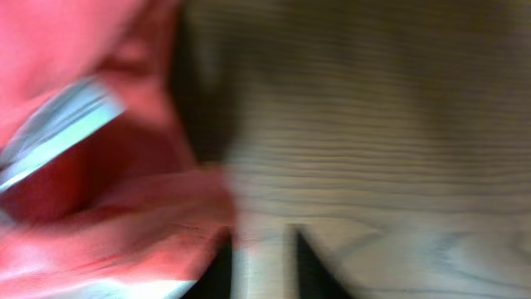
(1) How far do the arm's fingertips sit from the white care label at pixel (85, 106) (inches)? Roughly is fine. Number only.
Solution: 4
